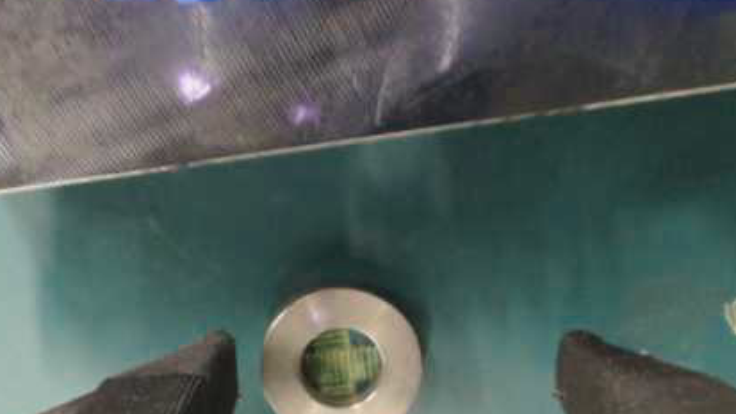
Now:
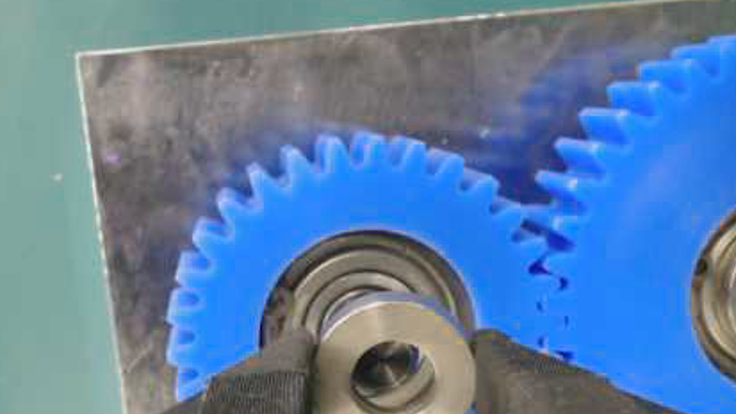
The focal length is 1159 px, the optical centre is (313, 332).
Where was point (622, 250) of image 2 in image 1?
out of view
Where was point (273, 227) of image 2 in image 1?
out of view
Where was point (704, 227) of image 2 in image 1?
out of view
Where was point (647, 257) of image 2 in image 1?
out of view
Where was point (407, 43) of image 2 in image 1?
out of view
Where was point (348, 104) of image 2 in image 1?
out of view
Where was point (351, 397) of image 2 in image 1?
moved
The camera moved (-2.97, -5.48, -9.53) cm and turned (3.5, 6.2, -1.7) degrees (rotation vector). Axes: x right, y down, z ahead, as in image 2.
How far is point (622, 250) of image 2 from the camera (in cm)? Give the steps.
In image 1: out of view, so can't triangulate
Depth by eye ≈ 18.6 cm
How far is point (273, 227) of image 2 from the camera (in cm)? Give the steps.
In image 1: out of view, so can't triangulate
Depth by eye ≈ 17.9 cm
